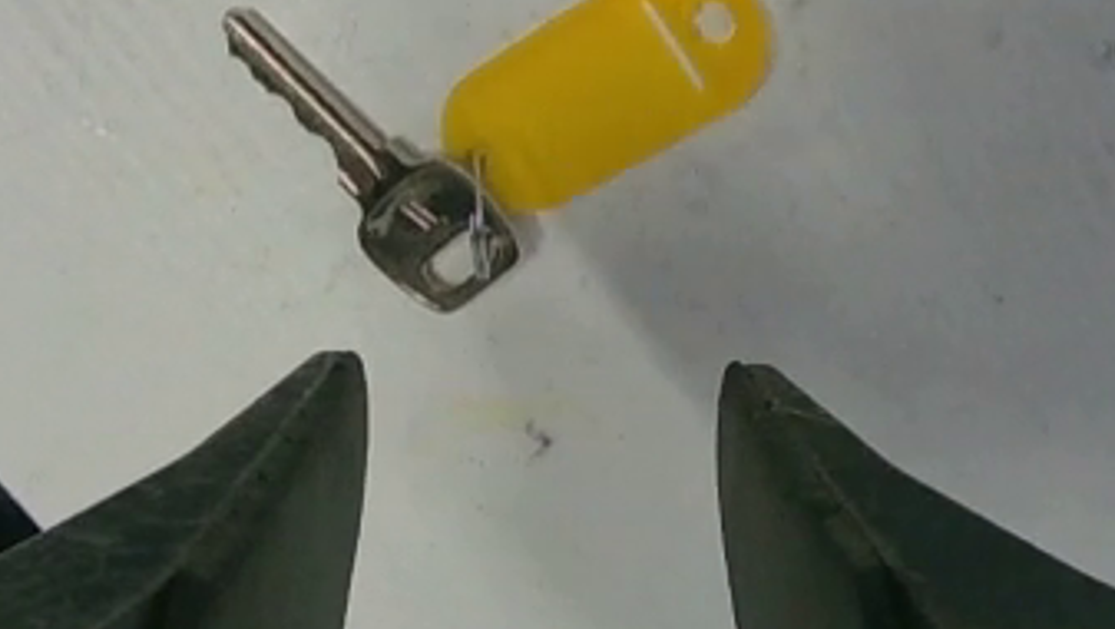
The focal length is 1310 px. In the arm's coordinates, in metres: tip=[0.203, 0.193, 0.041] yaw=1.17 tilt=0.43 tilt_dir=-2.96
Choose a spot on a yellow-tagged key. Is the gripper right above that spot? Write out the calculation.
Yellow-tagged key: at (663, 48)
Where the gripper would land: (614, 217)
Error right in the picture ≈ 0.007 m
Error up in the picture ≈ 0.026 m
Picture right, in the arm's axes = (cos(yaw), sin(yaw)) = (cos(1.17), sin(1.17)) = (0.390, 0.921)
Picture up, in the arm's axes = (-sin(yaw), cos(yaw)) = (-0.921, 0.390)
Move = error right × picture right + error up × picture up = 0.007 × (0.390, 0.921) + 0.026 × (-0.921, 0.390) = (-0.021, 0.017) m
Goal = tip + move = (0.203, 0.193) + (-0.021, 0.017) = (0.182, 0.210) m
Distance to move = √((-0.021)² + 0.017²) = 0.027 m
Lined up (within 0.02 m)? 0.027 ≥ 0.02, so no
